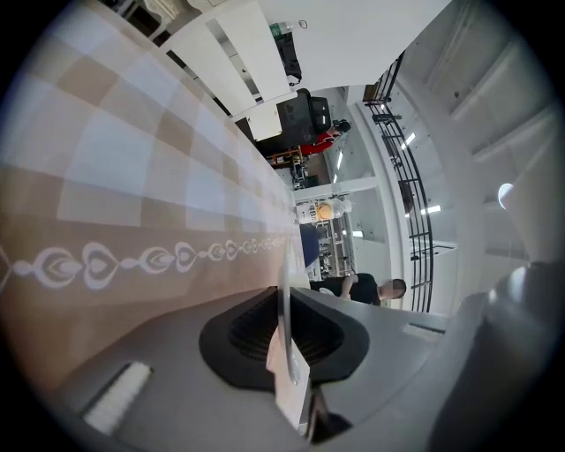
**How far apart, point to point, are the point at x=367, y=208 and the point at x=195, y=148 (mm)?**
Approximately 3808 millimetres.

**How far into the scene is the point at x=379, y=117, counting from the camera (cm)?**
Approximately 251.1 centimetres.

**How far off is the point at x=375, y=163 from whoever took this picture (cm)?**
Approximately 240.8 centimetres.

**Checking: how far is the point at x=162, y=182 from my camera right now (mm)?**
Approximately 61 millimetres.

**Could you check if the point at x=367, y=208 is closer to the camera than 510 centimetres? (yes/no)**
Yes.

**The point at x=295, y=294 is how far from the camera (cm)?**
Approximately 9.0 centimetres.

